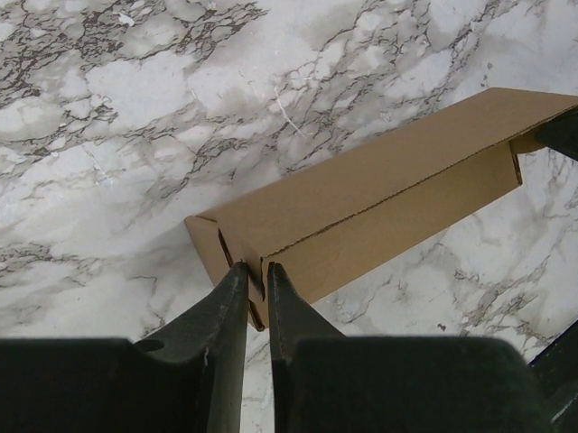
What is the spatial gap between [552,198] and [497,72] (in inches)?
5.31

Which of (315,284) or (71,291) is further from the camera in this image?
(71,291)

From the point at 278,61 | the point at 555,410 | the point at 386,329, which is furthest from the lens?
the point at 555,410

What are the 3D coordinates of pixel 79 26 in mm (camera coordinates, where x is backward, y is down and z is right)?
(-222, -110, -122)

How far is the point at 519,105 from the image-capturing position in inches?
8.16

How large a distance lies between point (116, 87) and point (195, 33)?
62 mm

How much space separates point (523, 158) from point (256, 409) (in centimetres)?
32.0

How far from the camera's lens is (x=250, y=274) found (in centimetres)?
15.0

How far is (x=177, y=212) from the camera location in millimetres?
247

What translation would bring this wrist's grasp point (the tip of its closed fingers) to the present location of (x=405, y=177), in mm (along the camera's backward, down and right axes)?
(-19, -37, 61)

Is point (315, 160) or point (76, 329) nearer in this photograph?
point (76, 329)

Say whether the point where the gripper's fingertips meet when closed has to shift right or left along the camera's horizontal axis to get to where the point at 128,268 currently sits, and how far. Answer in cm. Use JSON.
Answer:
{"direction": "left", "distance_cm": 8.7}

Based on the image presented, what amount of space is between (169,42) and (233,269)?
17.6 cm

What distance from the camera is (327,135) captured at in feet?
0.94

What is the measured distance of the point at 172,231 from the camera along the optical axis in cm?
24.7

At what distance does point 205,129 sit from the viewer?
0.829 feet

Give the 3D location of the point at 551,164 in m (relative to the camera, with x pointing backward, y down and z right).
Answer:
(-0.381, -0.050, 0.252)

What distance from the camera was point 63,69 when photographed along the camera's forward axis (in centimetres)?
22.0

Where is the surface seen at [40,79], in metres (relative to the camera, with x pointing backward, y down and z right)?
(-0.216, -0.077, -0.141)

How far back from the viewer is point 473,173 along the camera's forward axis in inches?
8.59

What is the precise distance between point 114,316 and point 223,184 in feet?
0.35

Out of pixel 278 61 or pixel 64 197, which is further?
pixel 278 61

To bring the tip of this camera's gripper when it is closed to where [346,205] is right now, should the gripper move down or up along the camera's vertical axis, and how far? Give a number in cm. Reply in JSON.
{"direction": "up", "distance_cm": 2.5}

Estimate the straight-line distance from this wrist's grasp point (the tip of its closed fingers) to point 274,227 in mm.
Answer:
18

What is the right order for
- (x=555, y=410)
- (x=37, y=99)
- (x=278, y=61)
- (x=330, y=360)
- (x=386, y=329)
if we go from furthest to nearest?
(x=555, y=410) → (x=386, y=329) → (x=278, y=61) → (x=37, y=99) → (x=330, y=360)

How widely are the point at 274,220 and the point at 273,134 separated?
0.12 meters

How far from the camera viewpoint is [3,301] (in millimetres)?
212
